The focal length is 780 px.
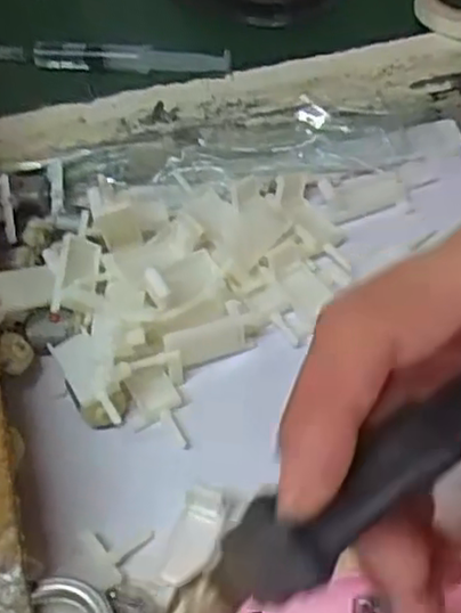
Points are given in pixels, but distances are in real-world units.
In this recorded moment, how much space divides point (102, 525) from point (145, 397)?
0.056 m

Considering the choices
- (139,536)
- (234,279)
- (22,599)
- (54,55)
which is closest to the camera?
(22,599)

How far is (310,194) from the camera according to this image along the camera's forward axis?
1.303 feet

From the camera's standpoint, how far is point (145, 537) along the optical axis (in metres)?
0.308

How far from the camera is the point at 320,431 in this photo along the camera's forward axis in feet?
0.492

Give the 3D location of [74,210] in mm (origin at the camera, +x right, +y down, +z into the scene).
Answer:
(-76, -47, 384)

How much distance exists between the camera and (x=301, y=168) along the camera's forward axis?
0.403 m

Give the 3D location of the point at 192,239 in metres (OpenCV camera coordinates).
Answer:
(-0.018, -0.031, 0.368)

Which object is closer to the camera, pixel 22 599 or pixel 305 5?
pixel 22 599

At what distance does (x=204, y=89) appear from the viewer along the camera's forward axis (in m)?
0.423

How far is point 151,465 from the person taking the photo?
0.325 meters

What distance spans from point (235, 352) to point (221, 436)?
42 millimetres

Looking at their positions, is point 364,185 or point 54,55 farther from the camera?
point 54,55

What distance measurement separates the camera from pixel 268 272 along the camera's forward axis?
36.1 cm

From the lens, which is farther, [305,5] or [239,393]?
[305,5]

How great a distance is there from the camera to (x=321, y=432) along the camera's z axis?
0.492 ft

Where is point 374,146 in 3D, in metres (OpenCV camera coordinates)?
(0.075, -0.082, 0.401)

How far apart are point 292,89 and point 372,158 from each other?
0.201ft

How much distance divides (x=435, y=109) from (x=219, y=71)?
0.398ft

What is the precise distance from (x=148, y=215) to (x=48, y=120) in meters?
0.090

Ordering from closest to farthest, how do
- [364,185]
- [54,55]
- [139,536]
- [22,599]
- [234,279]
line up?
[22,599] → [139,536] → [234,279] → [364,185] → [54,55]

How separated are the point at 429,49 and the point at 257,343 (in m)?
0.203

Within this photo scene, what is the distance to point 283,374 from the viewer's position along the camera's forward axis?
33.8 centimetres
